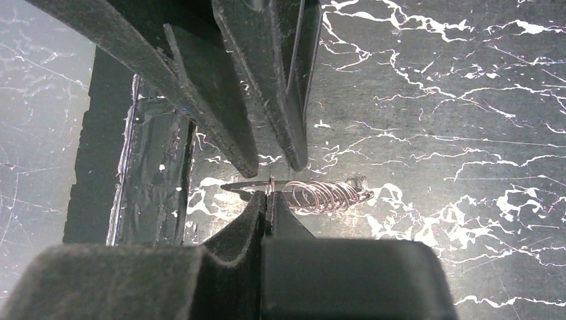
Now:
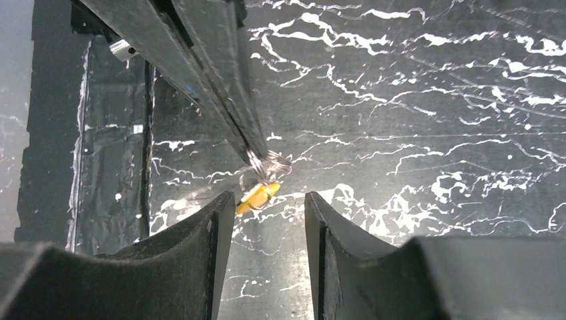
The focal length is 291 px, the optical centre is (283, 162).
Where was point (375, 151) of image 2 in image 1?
[434, 152]
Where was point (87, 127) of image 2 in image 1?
[140, 96]
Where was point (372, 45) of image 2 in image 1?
[447, 30]
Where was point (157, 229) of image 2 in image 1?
[194, 204]
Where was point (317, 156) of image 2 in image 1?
[367, 150]
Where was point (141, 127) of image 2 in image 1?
hidden
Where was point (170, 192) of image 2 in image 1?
[210, 169]
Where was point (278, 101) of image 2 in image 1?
[331, 86]
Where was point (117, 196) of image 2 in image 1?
[161, 167]
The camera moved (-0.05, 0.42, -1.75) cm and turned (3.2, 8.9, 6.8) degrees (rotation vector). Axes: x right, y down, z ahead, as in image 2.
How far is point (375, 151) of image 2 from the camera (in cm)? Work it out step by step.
Same point in image 1: (434, 152)
Lens distortion: small
With the camera's turn undone = (434, 152) rotated by (-3.2, -8.9, -6.8) degrees = (379, 154)
Disparity in x = 379 − 375 = 4 px, too small to triangulate
Estimated depth ≈ 32.9 cm
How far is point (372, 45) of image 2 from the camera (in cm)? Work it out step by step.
Same point in image 1: (447, 30)
Lens distortion: small
With the camera's turn undone = (447, 30) rotated by (-3.2, -8.9, -6.8) degrees = (375, 43)
Disparity in x = 375 − 372 = 3 px, too small to triangulate
Estimated depth ≈ 35.6 cm
